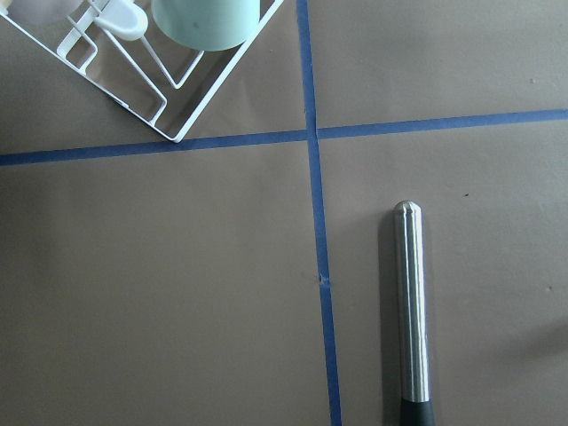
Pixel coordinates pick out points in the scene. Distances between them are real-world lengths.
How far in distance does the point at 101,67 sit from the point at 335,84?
0.209 meters

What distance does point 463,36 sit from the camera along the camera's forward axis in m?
0.376

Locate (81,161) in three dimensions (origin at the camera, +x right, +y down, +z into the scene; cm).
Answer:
(-18.1, -4.8, 36.7)

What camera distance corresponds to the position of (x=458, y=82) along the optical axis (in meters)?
0.375

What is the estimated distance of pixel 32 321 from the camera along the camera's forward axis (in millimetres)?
365

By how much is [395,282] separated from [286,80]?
0.680 ft

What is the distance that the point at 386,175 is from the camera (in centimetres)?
37.3

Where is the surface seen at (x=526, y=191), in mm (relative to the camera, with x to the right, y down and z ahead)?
(221, -22, 376)

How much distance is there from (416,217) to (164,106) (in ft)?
0.793

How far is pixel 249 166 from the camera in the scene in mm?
371

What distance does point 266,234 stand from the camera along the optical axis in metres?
0.370

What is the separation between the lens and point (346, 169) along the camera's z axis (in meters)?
0.372

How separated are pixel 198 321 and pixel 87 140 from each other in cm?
18.9

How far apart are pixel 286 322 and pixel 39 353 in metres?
0.221

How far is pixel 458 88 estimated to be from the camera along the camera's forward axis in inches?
14.77

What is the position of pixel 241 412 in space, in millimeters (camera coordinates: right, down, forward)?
(-38, 176, 369)

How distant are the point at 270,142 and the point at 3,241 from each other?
25.3 cm

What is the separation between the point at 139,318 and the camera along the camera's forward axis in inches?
14.45
